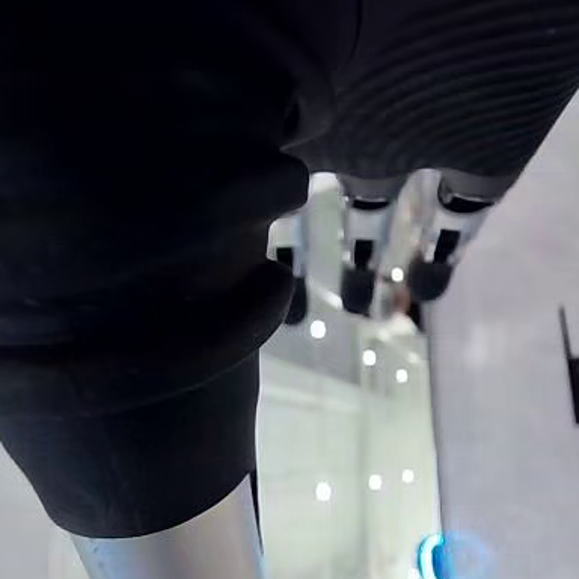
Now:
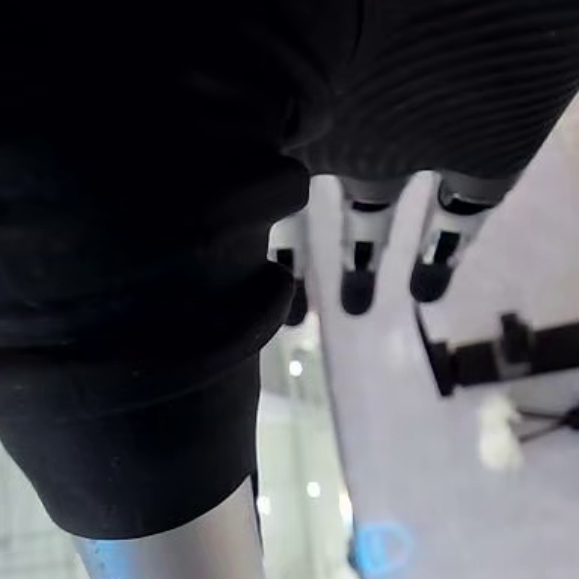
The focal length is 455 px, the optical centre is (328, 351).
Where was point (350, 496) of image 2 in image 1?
[442, 513]
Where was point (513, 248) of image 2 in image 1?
out of view
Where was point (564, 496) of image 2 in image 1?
out of view
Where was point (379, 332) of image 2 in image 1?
[502, 337]
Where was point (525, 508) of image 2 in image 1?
out of view
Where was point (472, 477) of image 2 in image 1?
out of view
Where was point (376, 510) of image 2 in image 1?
[477, 537]
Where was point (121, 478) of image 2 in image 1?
on the gripper
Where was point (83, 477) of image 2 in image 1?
on the gripper
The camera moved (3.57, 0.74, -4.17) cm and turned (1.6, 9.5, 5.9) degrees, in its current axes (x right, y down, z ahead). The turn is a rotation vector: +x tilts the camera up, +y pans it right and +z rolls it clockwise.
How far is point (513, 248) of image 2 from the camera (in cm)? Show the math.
Match in image 1: out of view, so can't triangulate
Estimated depth: about 47.0 cm
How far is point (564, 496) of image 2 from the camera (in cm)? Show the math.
Match in image 1: out of view, so can't triangulate
Estimated depth: about 43.2 cm
